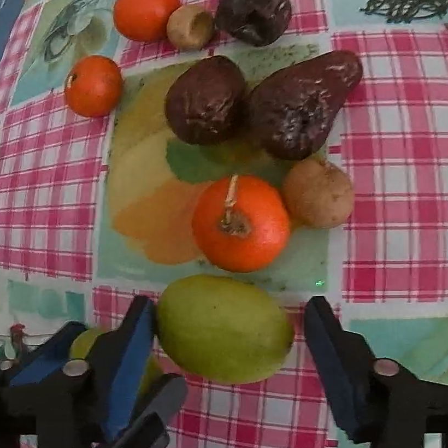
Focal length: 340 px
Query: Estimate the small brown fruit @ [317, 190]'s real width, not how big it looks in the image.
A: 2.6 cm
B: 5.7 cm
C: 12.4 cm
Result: A
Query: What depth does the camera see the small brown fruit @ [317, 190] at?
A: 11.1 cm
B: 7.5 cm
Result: A
